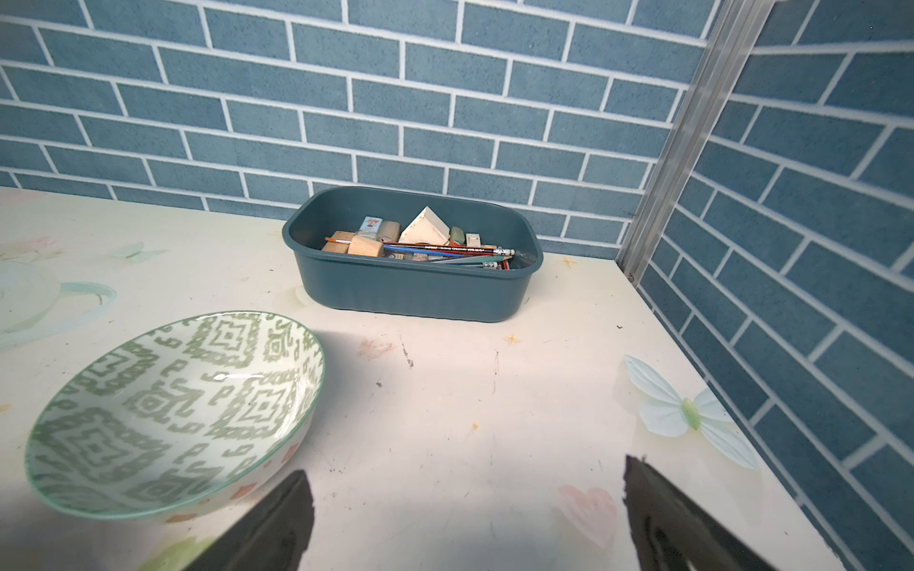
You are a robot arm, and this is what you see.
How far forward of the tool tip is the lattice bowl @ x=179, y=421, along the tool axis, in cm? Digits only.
8.0
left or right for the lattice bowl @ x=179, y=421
left
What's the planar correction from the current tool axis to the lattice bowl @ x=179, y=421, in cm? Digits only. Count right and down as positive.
-17.5, 6.5
